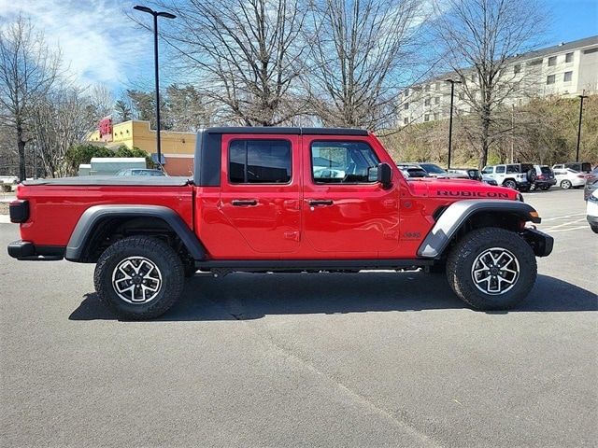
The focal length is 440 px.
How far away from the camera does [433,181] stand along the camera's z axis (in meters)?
5.08

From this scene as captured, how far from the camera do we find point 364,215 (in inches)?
180

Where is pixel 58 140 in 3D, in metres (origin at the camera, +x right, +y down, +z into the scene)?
(-16.76, -5.83, 30.41)

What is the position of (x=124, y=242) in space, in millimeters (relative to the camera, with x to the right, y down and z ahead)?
(-1776, 186, 4449)

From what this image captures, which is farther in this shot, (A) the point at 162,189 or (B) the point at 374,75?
(B) the point at 374,75

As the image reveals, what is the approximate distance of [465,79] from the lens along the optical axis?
33.8 metres

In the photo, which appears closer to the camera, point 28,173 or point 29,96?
point 29,96

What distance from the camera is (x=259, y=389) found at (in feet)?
10.1

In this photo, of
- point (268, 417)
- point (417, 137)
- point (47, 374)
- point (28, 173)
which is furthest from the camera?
point (28, 173)

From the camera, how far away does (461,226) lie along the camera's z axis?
4574mm

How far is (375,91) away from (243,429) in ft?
55.6

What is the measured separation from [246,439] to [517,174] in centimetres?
2816

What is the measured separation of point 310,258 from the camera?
15.2 ft

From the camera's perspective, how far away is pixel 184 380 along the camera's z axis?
321 centimetres

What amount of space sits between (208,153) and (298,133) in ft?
3.16

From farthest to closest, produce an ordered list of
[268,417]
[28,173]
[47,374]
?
1. [28,173]
2. [47,374]
3. [268,417]

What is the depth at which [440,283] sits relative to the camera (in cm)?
585

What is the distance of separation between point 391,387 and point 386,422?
42cm

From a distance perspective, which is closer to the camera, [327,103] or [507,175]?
[327,103]

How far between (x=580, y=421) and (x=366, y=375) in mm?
1366

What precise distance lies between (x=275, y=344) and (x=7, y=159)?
188 feet

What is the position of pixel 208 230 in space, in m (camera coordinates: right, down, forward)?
(-0.93, 0.06, 4.50)

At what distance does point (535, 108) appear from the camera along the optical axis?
147 ft
